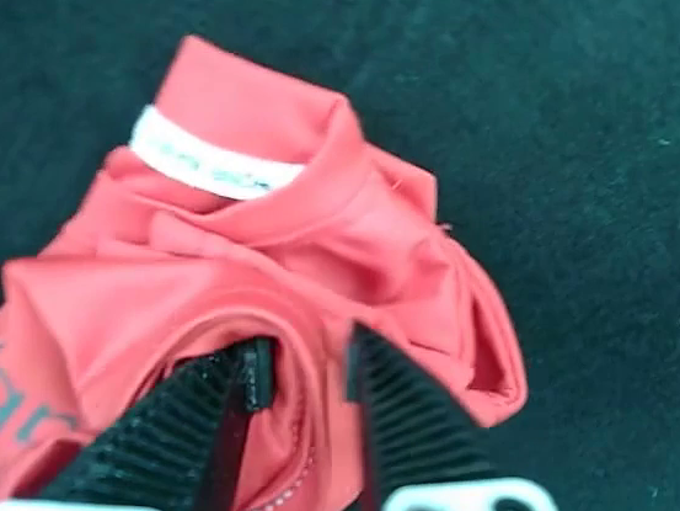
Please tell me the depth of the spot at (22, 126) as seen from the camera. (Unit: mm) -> 142
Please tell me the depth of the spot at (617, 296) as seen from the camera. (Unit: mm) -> 152
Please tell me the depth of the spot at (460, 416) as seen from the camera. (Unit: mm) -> 98
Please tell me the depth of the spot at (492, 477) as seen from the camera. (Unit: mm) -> 84
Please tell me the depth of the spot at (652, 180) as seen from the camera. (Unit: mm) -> 145
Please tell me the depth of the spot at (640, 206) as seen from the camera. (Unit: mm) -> 146
